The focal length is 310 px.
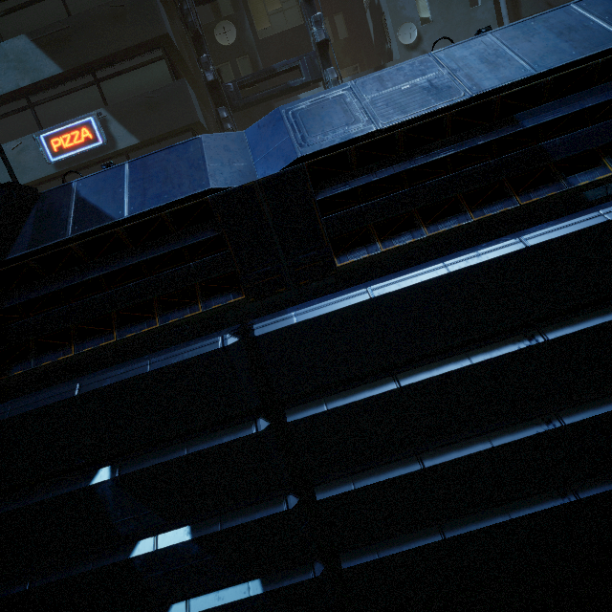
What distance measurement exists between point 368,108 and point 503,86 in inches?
52.1

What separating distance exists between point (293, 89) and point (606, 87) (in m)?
11.9

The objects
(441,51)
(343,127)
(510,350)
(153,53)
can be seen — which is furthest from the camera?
(153,53)

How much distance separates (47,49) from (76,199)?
12.6 m

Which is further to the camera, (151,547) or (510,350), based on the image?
(151,547)

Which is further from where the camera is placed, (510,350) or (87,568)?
(87,568)

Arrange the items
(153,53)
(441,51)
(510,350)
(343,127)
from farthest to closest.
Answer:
(153,53) → (441,51) → (343,127) → (510,350)

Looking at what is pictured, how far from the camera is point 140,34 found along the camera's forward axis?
35.5 ft

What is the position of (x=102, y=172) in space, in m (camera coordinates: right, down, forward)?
(-2.40, -1.57, 3.61)

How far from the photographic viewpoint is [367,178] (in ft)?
10.2

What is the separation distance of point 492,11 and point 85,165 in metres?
18.5

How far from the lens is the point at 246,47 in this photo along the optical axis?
44.6ft

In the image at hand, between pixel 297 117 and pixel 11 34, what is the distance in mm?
15133

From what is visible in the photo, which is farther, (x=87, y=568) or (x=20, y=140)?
(x=20, y=140)

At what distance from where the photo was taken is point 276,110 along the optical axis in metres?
3.54

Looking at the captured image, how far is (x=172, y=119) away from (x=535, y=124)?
12116 mm

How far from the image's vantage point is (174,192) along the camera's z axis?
10.6ft

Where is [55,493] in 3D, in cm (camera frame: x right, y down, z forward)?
(-260, 195, 318)

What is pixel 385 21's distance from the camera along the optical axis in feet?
46.8

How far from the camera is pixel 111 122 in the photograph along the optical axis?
11.3 m

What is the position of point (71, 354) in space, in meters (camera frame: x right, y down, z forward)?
(-2.58, 0.53, 3.36)

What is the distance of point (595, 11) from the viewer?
3.27 meters

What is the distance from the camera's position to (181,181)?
3291mm
